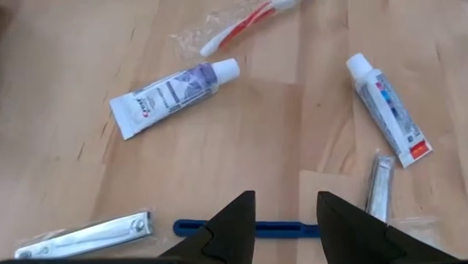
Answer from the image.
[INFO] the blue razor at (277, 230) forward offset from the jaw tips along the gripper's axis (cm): 6.3
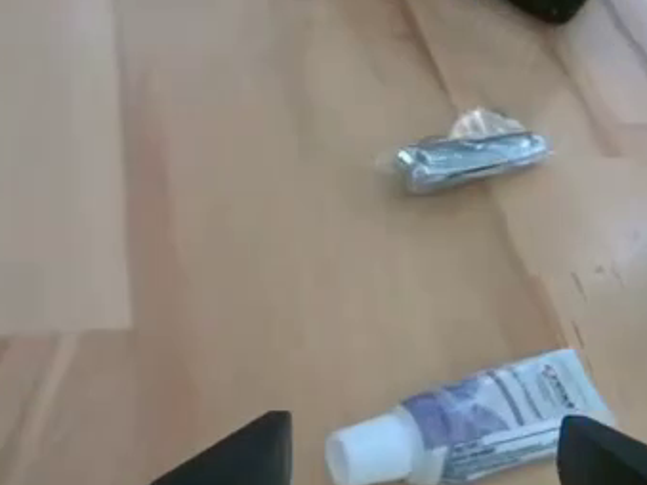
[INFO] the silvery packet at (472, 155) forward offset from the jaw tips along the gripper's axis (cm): 15.4
